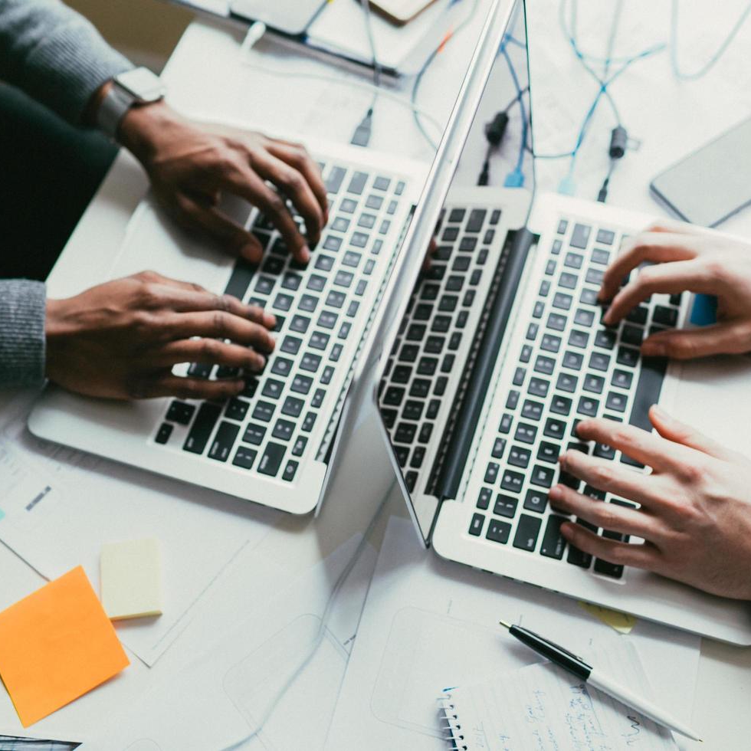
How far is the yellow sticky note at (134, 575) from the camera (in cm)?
83.4
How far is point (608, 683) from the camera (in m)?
0.78
